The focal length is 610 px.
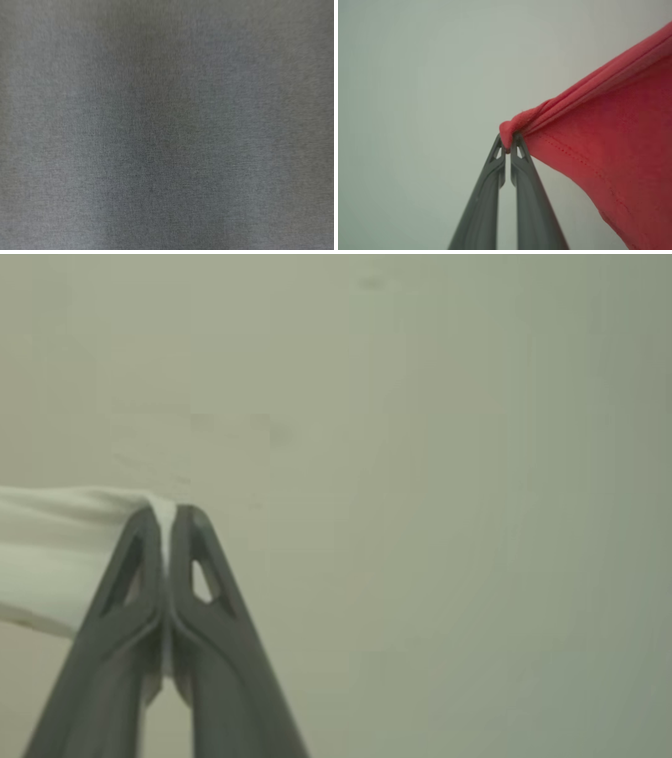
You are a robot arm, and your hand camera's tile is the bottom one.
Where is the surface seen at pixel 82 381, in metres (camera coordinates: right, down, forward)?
(-0.168, -0.085, 0.384)

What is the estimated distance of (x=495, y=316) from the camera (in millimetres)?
440

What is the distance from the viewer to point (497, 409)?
1.433 ft

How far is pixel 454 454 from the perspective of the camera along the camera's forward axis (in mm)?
429

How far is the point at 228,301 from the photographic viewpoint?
0.404 meters

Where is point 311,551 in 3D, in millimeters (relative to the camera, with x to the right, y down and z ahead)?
(-17, 30, 413)

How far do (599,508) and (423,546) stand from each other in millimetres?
116

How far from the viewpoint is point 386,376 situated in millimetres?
426

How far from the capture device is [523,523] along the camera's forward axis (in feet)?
1.422

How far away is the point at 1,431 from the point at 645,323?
1.425 feet

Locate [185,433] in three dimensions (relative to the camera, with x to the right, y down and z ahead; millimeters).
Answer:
(-99, -48, 396)

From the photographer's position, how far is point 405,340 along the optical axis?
426 mm

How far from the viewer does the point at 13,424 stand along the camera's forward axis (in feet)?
1.223

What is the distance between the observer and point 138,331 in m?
0.390
